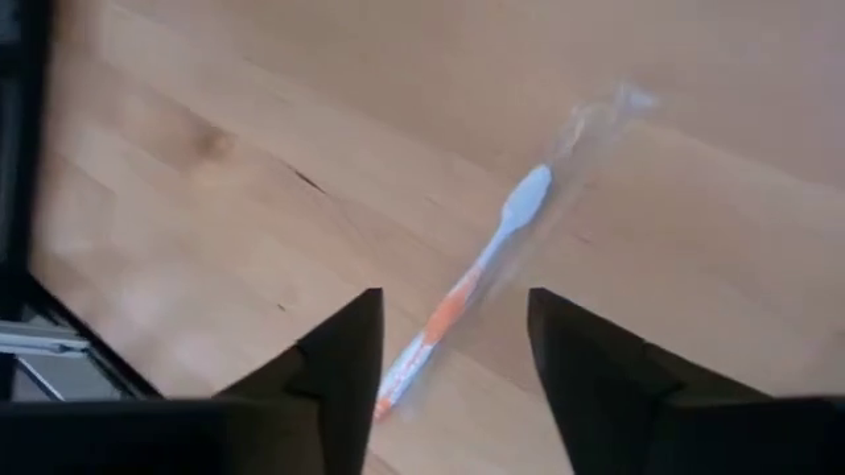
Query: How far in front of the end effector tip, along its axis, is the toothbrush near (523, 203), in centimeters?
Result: 8.9 cm from the fingertips.
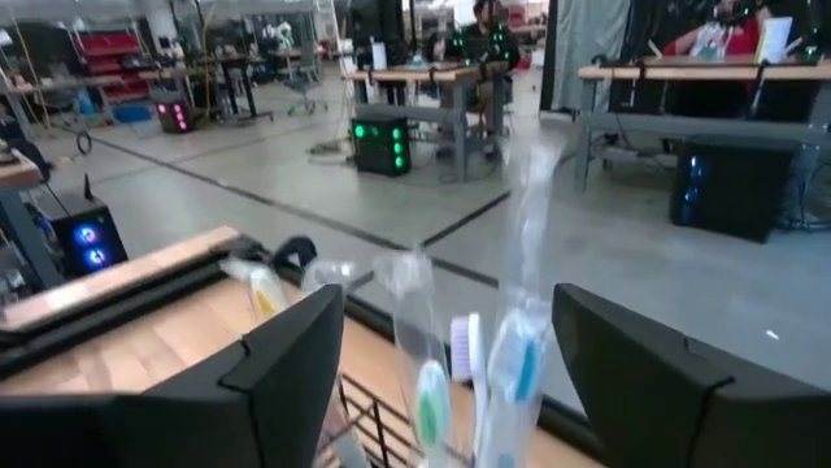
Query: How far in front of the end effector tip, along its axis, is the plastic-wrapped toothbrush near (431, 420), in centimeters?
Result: 2.9 cm from the fingertips.
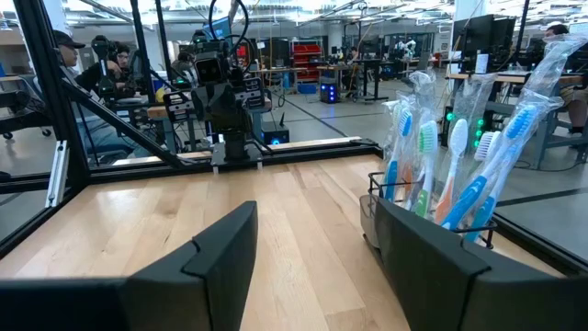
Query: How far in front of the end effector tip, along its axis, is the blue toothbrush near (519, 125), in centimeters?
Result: 13.9 cm from the fingertips.
